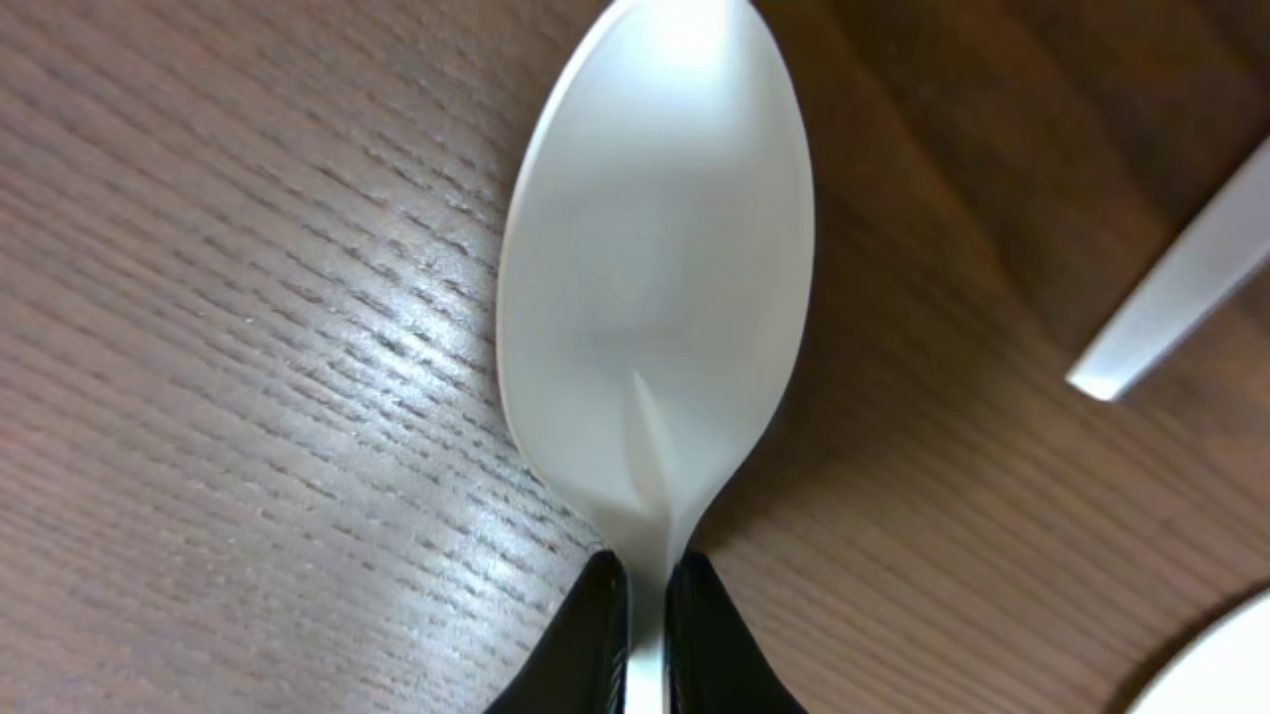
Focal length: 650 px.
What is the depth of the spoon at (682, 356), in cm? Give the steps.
Actual size ≈ 4.0 cm
Edges: (497, 325), (789, 374)
Size in pixels = sqrt((789 - 497)^2 + (374 - 325)^2) = 296 px
Distance = focal length * actual size / size in pixels = 650 * 4.0 / 296 = 8.8 cm
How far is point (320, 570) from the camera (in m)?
0.103
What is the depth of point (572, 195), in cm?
8.0
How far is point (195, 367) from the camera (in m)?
0.090
